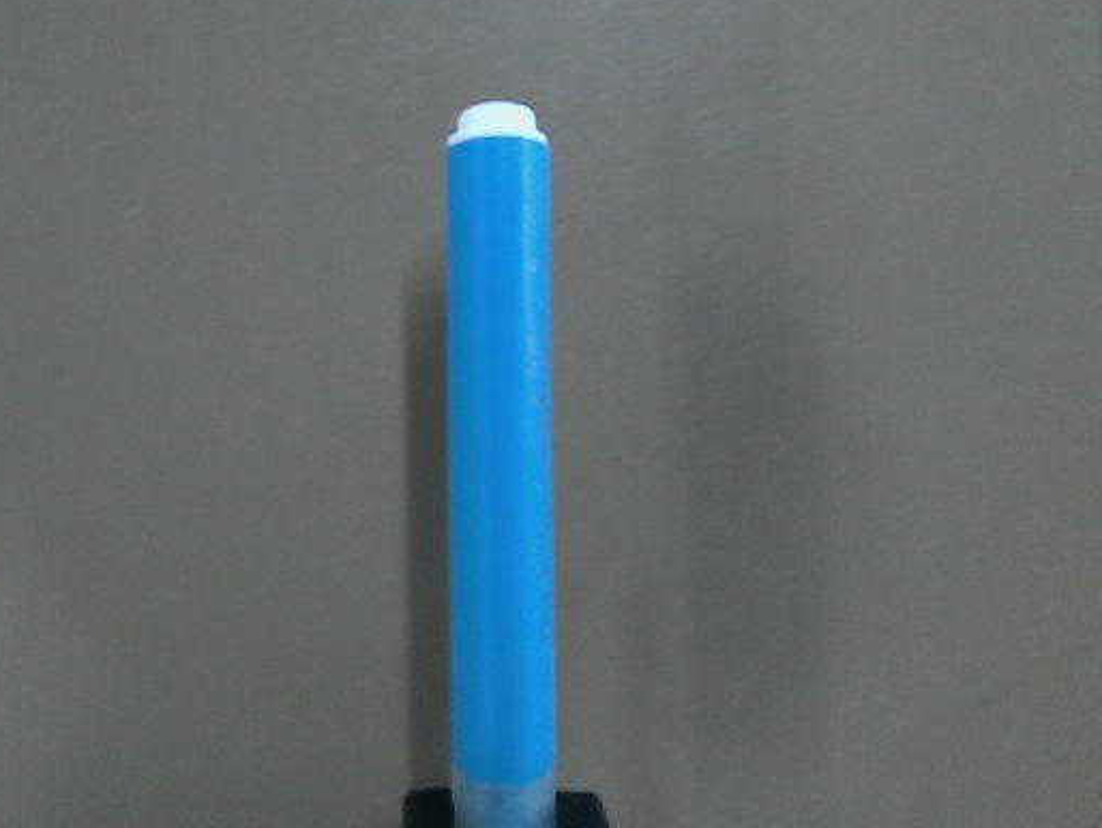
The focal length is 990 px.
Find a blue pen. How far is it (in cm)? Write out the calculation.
Position in the image: (498, 151)
Endpoints: (451, 466), (550, 465)
Apparent size = sqrt((550 - 451)^2 + (466 - 465)^2) = 99 px
Physical size ≈ 1.4 cm
Distance from the camera = focal length * physical size / apparent size = 990 * 1.4 / 99 = 14.0 cm
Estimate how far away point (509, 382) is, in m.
0.141
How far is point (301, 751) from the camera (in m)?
0.184
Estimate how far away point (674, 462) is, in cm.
18.8
